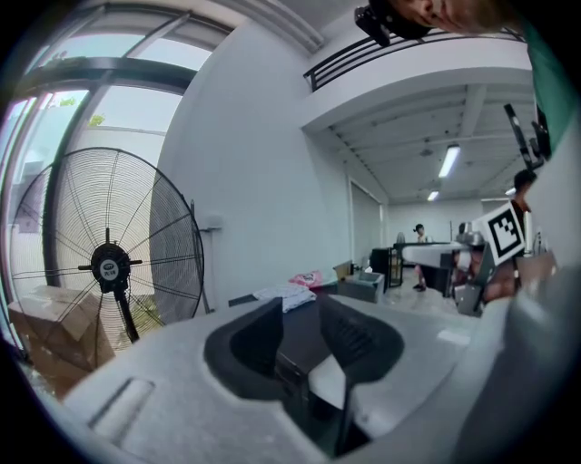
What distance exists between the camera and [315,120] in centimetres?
124.8

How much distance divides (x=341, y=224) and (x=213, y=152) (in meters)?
1.75

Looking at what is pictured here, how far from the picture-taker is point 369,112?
1.28 meters

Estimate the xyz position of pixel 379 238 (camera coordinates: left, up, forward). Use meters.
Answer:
(-2.975, -0.368, 4.370)

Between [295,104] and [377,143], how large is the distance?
146.9 centimetres

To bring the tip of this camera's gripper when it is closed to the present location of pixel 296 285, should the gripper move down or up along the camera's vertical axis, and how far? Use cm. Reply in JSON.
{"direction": "down", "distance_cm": 23.9}

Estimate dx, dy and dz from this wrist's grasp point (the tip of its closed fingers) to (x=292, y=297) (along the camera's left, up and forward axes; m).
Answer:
(0.019, -0.254, 0.456)

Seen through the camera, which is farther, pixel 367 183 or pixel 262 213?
pixel 367 183

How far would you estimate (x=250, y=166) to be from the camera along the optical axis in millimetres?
925

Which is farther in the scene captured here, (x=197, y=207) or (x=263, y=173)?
(x=263, y=173)

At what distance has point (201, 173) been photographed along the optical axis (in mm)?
687

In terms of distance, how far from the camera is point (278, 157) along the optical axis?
3.658ft

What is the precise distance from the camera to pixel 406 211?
13.551 feet

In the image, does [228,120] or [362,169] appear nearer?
[228,120]

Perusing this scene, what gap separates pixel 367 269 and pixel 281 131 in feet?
11.50

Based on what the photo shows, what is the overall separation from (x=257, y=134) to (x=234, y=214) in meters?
0.69

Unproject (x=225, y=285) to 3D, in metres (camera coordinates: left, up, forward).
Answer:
(0.440, -0.365, 0.774)

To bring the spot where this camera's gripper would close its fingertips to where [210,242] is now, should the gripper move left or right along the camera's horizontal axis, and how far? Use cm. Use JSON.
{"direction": "left", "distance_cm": 50.9}

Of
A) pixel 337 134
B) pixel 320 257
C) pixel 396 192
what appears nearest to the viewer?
pixel 320 257

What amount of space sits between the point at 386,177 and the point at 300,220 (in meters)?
3.16

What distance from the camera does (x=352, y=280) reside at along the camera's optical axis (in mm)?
1670

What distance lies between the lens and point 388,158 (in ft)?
7.31

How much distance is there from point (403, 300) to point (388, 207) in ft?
11.78

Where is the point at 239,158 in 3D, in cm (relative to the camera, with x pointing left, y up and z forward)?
(39.3, 49.5, 86.0)

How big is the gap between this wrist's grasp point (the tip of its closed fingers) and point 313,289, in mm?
646

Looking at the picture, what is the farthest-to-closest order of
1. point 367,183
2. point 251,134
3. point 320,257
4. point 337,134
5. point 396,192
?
point 396,192
point 367,183
point 337,134
point 320,257
point 251,134

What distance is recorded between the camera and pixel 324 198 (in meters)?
1.62
